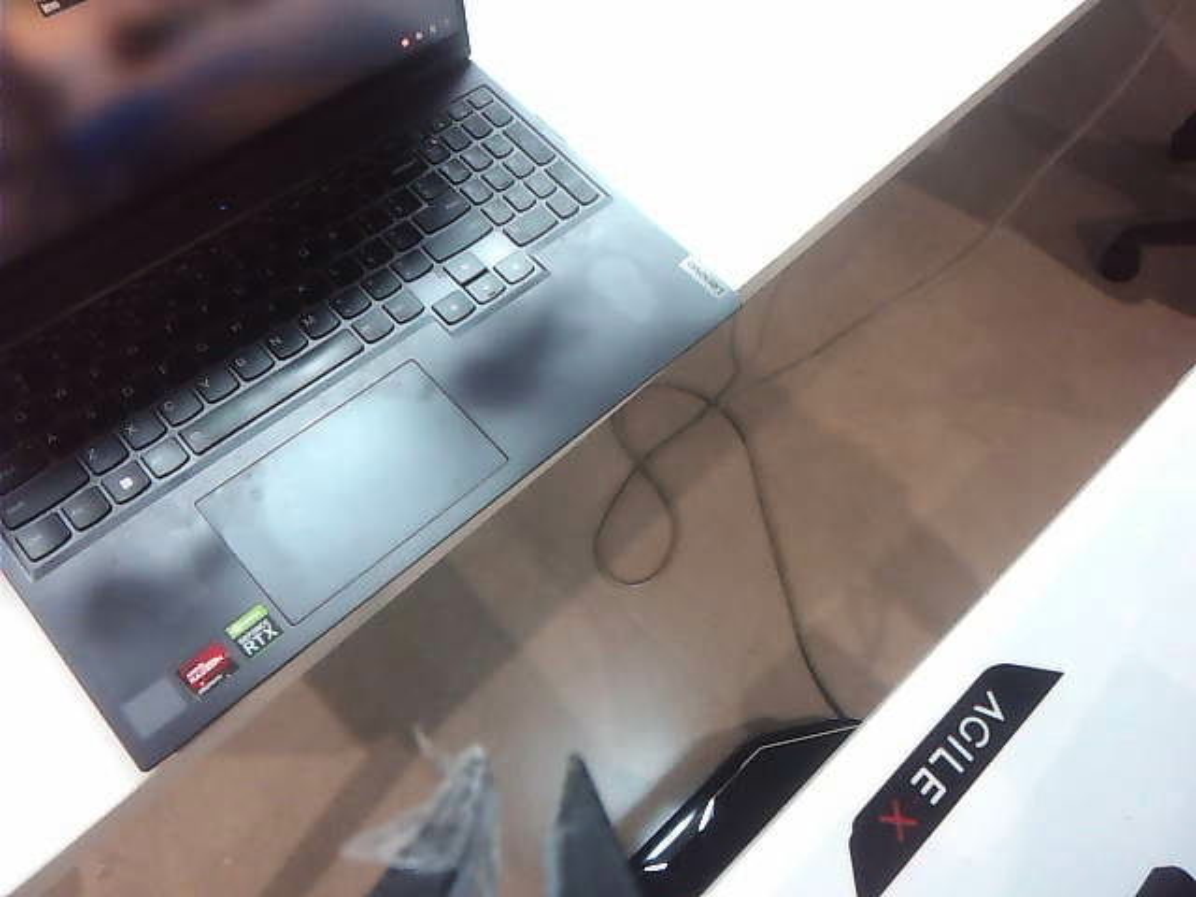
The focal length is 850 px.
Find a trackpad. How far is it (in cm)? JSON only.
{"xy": [339, 496], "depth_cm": 38.8}
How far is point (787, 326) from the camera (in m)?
1.408
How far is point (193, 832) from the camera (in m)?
0.993
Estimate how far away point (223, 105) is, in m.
0.431
